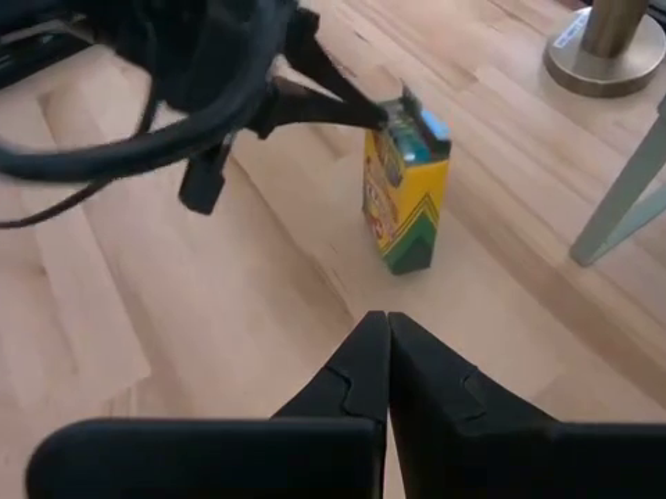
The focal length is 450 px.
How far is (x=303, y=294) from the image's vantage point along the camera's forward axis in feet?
1.105

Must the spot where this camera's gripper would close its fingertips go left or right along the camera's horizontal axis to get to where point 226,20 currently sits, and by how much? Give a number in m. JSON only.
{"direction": "left", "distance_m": 0.055}

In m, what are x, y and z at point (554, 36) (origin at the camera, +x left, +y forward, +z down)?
(-0.206, 0.406, -0.198)

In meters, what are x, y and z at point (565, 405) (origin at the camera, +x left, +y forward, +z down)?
(-0.145, 0.271, 0.097)

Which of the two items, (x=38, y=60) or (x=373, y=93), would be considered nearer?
(x=373, y=93)

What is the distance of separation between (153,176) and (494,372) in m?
0.335

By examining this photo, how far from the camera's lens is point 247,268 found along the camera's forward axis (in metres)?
0.355

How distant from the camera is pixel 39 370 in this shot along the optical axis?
0.338 m

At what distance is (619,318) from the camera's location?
29.2 cm

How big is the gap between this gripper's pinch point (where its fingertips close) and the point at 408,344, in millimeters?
25

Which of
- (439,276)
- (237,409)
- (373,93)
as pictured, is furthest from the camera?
(373,93)

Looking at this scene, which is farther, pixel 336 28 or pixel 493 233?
pixel 336 28

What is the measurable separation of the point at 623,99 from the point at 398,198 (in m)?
0.264

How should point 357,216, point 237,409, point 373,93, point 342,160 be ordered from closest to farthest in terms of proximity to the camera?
point 237,409, point 357,216, point 342,160, point 373,93

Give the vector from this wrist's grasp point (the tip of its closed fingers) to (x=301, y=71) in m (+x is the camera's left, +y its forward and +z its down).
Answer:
(0.031, 0.136, -0.116)

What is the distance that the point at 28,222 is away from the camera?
0.412 meters

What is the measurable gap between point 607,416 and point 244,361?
23.6 cm

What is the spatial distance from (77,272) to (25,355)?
73 millimetres

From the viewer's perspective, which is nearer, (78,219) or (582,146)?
(582,146)

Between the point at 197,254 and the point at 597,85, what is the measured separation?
36.9 cm

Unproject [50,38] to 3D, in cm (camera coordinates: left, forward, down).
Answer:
(31.8, 51.4, -23.9)

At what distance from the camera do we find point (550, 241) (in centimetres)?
32.7

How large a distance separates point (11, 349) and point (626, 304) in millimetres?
451

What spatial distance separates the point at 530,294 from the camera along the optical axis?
12.18 inches

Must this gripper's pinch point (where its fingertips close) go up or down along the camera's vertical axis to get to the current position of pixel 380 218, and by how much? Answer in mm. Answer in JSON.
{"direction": "up", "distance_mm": 41}

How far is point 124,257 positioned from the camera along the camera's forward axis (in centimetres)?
37.9

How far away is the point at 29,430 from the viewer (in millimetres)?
316
